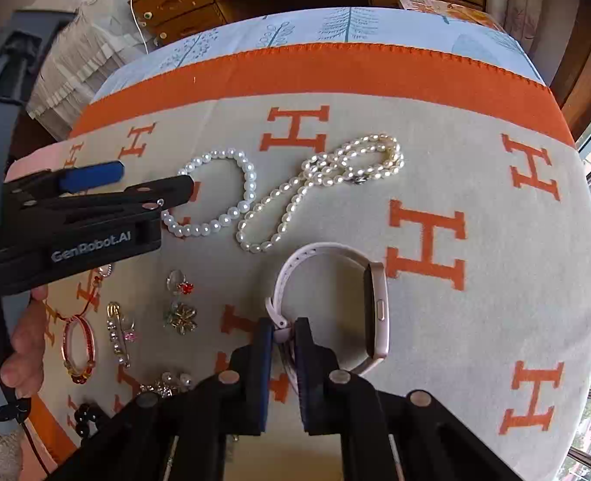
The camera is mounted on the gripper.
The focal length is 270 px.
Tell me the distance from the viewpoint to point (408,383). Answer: Approximately 11.1 centimeters.
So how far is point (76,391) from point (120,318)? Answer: Approximately 11.4 centimeters.
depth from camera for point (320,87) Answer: Approximately 18.3 centimeters.
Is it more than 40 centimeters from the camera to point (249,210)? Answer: No.
